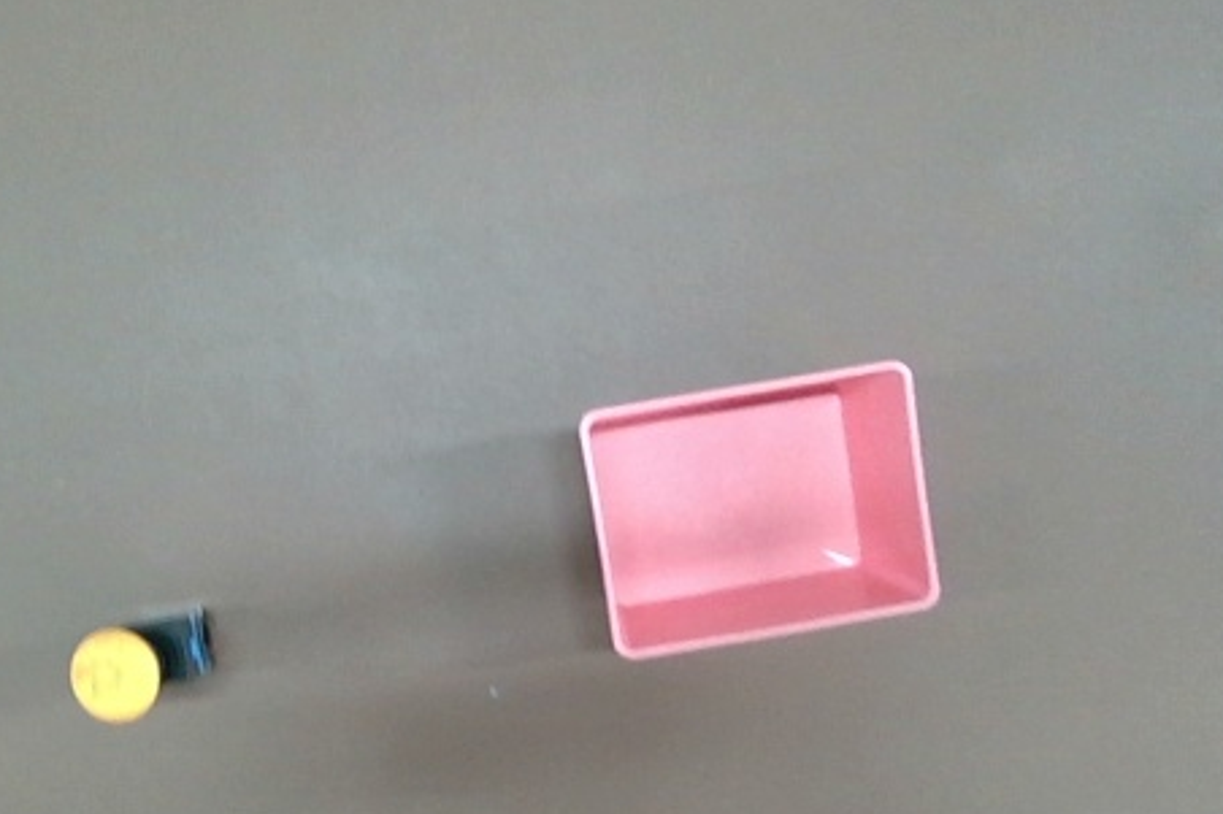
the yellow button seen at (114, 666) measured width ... 4 cm
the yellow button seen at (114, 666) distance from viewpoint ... 43 cm
